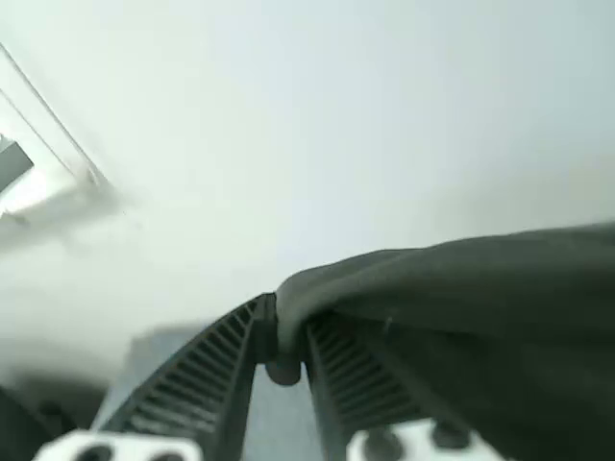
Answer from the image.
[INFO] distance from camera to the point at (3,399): 54.6 cm
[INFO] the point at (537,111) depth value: 43.5 cm
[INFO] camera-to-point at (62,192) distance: 49.7 cm
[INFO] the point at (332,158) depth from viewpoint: 47.4 cm
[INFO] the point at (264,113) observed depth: 44.5 cm
